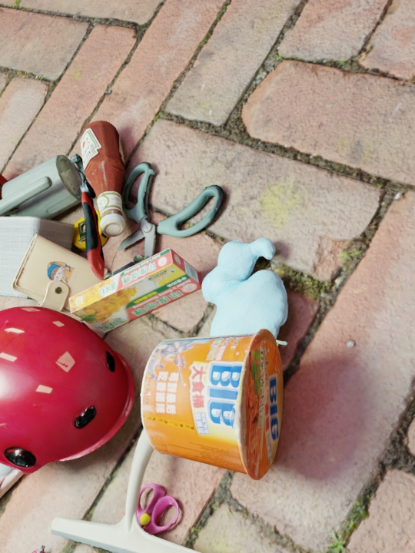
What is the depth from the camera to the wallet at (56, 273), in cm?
96.8
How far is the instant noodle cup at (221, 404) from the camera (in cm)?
72.9
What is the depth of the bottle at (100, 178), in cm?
101.7
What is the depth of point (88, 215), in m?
0.973
